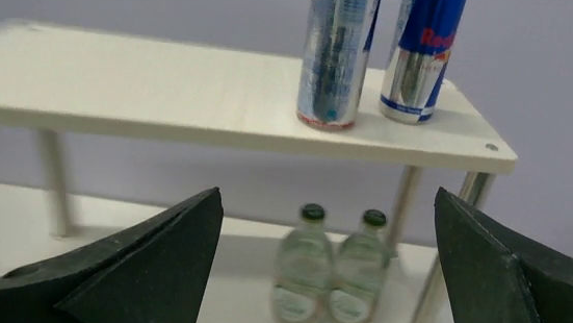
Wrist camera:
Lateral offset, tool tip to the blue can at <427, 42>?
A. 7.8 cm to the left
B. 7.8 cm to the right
B
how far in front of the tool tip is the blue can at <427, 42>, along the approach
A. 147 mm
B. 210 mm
B
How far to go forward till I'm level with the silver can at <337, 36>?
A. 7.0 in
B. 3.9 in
A
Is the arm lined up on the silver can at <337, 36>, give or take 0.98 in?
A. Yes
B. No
B
